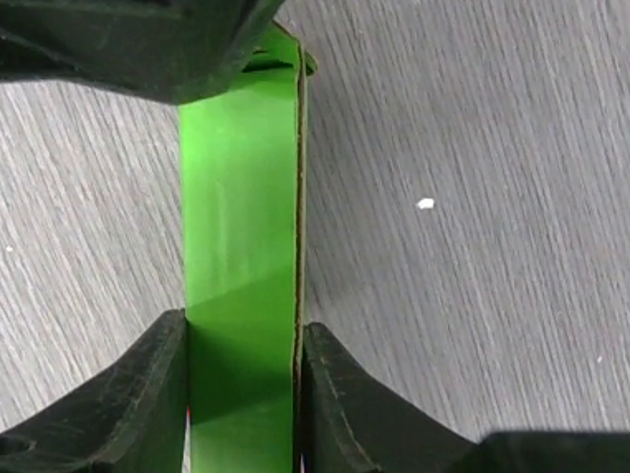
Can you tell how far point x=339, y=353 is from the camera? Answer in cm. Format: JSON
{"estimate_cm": 12.1}
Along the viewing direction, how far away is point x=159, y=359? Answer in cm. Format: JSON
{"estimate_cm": 11.2}
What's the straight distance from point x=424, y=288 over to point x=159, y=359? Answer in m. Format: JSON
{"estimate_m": 0.122}
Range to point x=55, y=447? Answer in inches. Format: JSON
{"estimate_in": 2.9}
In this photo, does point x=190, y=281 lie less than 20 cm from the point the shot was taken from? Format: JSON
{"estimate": true}
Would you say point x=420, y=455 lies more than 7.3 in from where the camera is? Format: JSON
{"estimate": false}
